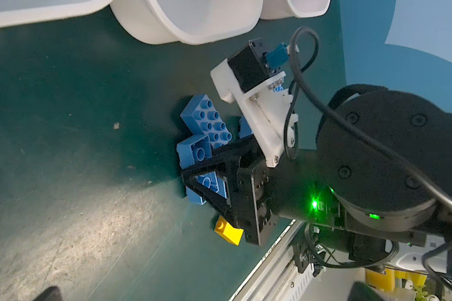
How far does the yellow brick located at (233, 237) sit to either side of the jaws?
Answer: right 3.9 cm
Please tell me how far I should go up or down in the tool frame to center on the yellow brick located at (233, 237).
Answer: down 18.5 cm
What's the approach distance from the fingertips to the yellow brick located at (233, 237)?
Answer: about 19.8 cm
